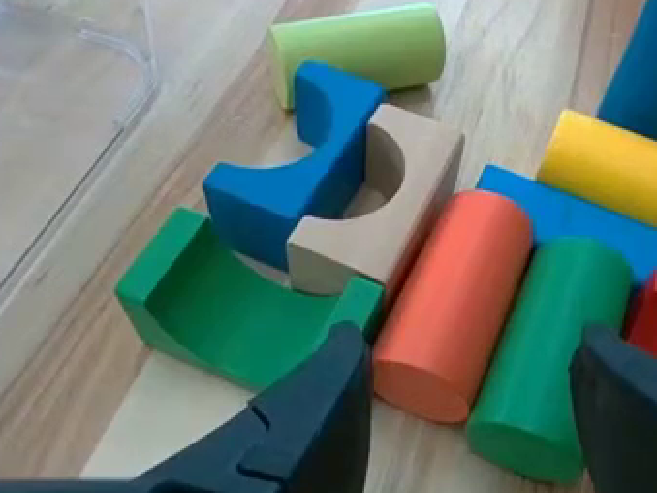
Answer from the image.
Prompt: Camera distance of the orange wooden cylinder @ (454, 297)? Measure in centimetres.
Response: 15.4 centimetres

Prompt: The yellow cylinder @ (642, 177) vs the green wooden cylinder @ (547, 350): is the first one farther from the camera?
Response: Yes

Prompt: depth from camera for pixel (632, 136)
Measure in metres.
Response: 0.192 metres

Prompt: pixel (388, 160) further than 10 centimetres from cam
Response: Yes

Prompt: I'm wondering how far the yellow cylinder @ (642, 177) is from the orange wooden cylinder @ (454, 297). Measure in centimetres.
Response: 8.4 centimetres

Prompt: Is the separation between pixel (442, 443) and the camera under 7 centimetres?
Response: No

